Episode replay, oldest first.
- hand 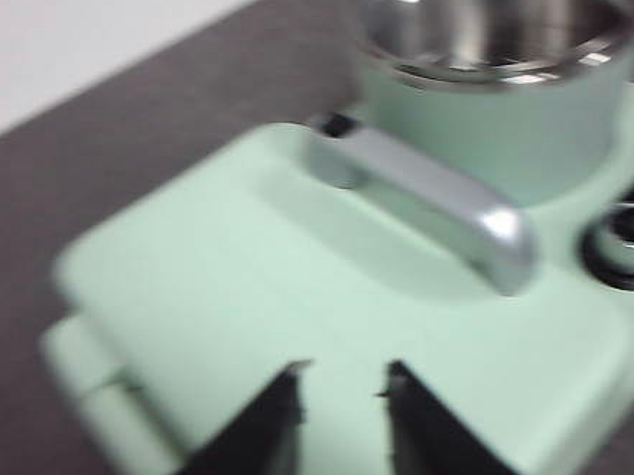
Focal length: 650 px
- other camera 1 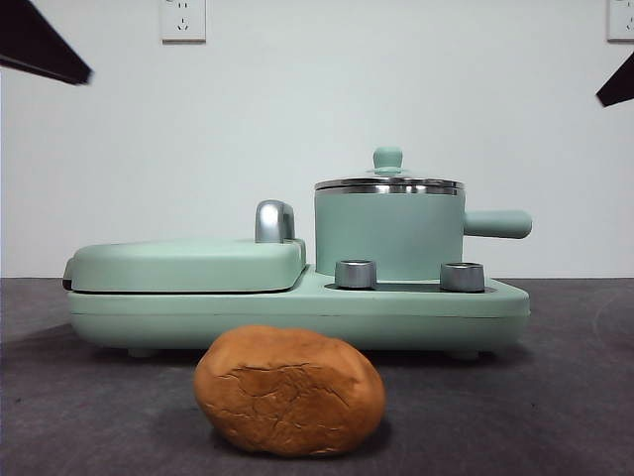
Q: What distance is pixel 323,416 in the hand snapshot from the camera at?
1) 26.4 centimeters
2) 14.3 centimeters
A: 1) 26.4 centimeters
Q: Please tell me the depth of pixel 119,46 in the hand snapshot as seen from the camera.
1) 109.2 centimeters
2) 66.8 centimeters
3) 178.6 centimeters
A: 2) 66.8 centimeters
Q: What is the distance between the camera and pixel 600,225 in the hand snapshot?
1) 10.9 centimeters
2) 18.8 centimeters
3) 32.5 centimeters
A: 3) 32.5 centimeters
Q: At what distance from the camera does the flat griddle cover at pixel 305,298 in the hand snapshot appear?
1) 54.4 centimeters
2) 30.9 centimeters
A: 2) 30.9 centimeters
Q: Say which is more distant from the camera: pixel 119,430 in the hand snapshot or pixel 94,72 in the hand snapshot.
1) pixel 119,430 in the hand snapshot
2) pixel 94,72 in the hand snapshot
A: 2) pixel 94,72 in the hand snapshot
